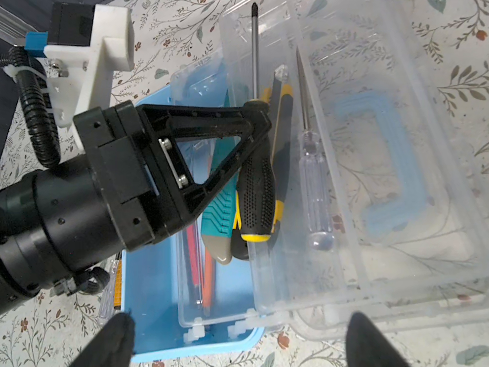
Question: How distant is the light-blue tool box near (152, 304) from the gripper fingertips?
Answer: 29.1 centimetres

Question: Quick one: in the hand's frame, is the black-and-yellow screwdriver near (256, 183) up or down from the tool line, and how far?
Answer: down 2.9 centimetres

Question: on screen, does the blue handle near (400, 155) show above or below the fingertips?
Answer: above

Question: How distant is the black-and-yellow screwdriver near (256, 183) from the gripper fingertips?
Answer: 12.1 centimetres

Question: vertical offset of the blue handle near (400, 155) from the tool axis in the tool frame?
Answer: down 5.8 centimetres

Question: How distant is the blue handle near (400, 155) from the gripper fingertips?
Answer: 26.0 centimetres

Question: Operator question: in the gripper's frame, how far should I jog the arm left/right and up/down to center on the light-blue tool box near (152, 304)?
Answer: left 8.8 centimetres; down 21.2 centimetres

